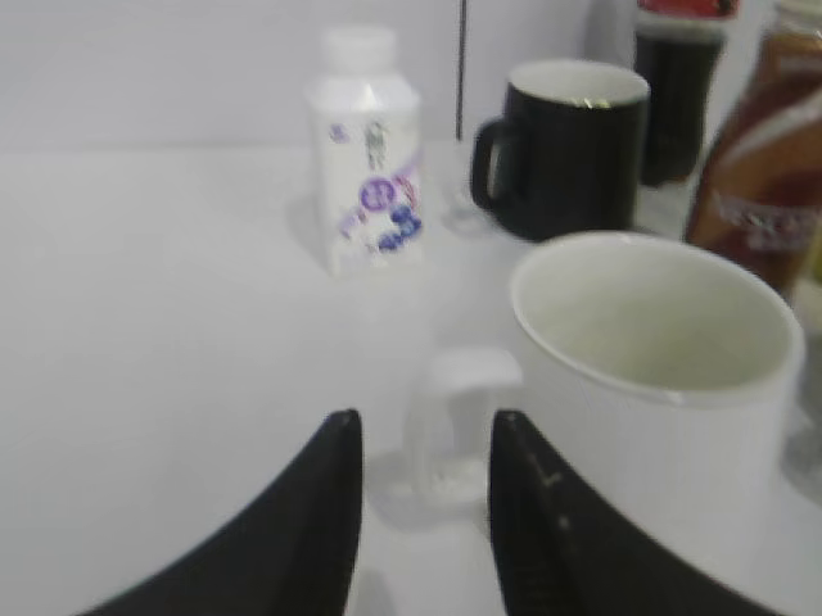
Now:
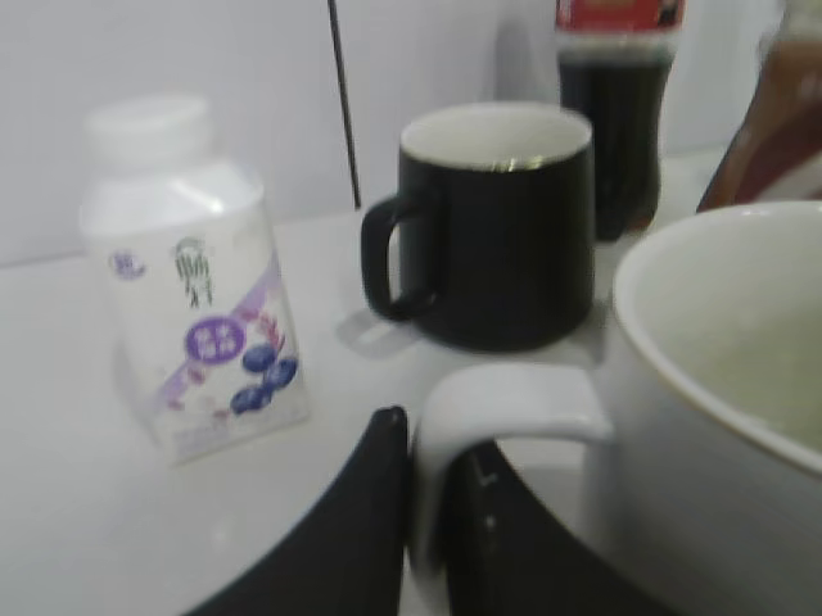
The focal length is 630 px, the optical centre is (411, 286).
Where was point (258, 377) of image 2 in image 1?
[397, 227]
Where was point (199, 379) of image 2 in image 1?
[363, 220]
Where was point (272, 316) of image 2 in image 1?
[413, 185]
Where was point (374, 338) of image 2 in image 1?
[467, 227]
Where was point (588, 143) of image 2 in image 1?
[647, 96]
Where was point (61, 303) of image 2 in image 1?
[239, 177]
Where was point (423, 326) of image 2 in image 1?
[503, 223]
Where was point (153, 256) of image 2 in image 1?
[354, 129]
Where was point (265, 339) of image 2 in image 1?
[406, 200]
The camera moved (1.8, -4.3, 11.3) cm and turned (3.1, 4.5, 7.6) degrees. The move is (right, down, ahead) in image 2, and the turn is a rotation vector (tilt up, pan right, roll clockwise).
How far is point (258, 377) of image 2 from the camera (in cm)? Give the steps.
Same point in image 1: (397, 227)
Lens distortion: small
Corrected for the turn = (397, 227) rotated by (-3.1, -4.5, -7.6) degrees = (342, 267)
Shift in y = 267 - 377 = -110 px
Pixels from centre = 267 - 286 = -19 px
Depth = (focal length * move down - pixels from centre * move ahead) / shift = (630 * (-4.3) - (-19) * 11.3) / (-110) = (-2709 - (-214.7)) / (-110) = -2494.3 / (-110) = 22.7 cm
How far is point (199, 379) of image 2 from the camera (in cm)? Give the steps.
Same point in image 1: (363, 220)
Lens distortion: small
Corrected for the turn = (363, 220) rotated by (-3.1, -4.5, -7.6) degrees = (307, 264)
Shift in y = 264 - 379 = -115 px
Pixels from centre = 264 - 286 = -22 px
Depth = (focal length * move down - pixels from centre * move ahead) / shift = (630 * (-4.3) - (-22) * 11.3) / (-115) = (-2709 - (-248.6)) / (-115) = -2460.4 / (-115) = 21.4 cm
